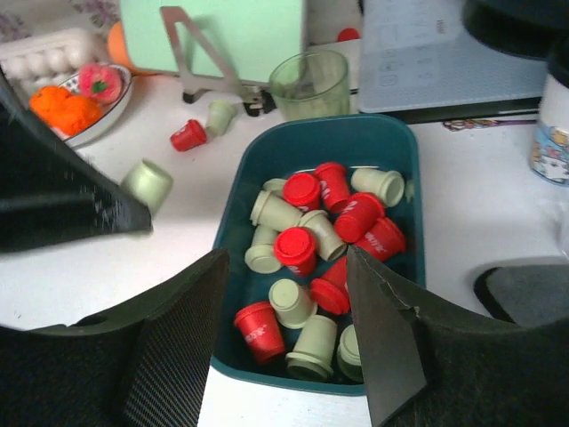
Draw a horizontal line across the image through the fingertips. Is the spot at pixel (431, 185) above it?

Yes.

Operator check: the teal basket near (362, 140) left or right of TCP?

Right.

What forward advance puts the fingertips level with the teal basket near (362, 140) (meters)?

About 0.199 m.

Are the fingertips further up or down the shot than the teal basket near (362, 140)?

Down.

